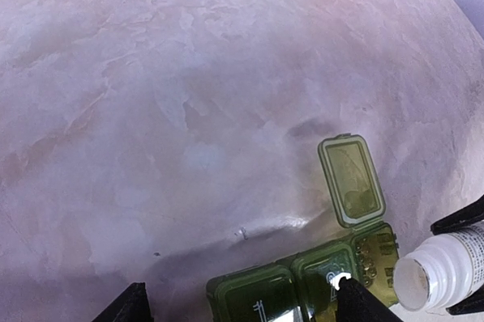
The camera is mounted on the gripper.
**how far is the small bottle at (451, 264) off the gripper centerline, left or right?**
Right by 8.1cm

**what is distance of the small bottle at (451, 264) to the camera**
8.4cm

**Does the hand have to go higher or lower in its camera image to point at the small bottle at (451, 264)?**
Up

